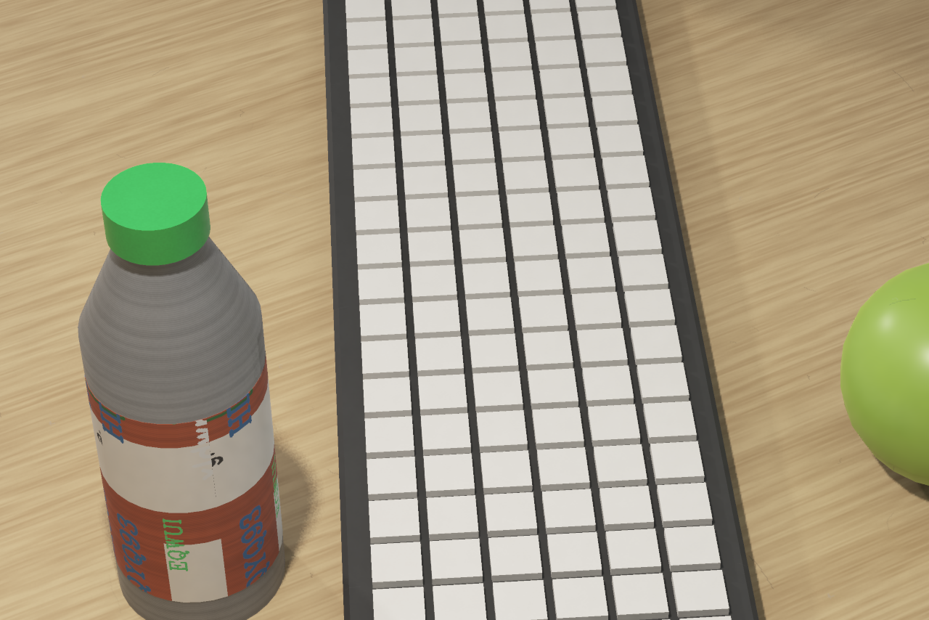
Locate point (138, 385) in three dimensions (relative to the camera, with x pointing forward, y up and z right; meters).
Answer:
(0.695, -0.022, -0.094)

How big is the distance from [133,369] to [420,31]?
1.055 ft

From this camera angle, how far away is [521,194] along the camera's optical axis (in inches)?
35.44

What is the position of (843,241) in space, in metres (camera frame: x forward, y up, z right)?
(0.904, 0.026, 0.143)

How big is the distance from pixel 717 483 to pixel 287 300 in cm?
18.4

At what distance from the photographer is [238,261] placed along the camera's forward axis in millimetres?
900

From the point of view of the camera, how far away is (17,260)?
2.959ft

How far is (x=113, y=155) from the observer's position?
947 mm

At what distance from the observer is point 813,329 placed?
86.9 centimetres

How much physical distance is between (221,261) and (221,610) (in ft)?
0.42

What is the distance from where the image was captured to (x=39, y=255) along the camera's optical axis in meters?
0.90

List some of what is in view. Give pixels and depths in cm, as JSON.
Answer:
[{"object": "bottle", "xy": [181, 406], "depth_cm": 70.0}]

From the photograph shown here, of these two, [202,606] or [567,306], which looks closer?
[202,606]

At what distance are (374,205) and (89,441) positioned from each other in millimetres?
144

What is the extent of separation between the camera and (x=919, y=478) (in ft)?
2.59

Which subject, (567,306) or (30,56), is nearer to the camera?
(567,306)

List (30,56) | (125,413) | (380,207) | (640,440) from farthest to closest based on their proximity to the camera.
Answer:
(30,56) > (380,207) > (640,440) > (125,413)

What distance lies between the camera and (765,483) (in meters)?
0.81
